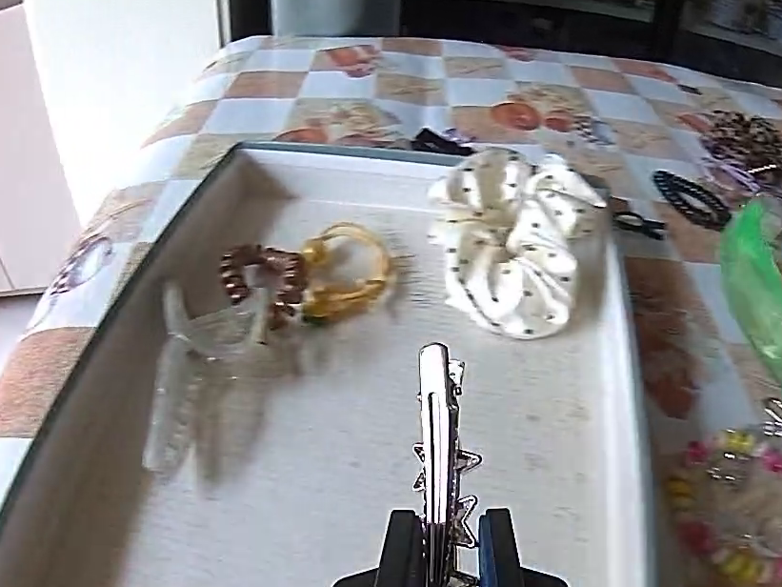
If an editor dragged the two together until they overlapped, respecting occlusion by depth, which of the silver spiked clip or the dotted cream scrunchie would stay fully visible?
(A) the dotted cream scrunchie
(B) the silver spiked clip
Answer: B
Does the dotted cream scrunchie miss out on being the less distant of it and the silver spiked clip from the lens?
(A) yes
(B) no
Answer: A
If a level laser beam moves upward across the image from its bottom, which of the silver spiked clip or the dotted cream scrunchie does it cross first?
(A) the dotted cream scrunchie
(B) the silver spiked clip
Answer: B
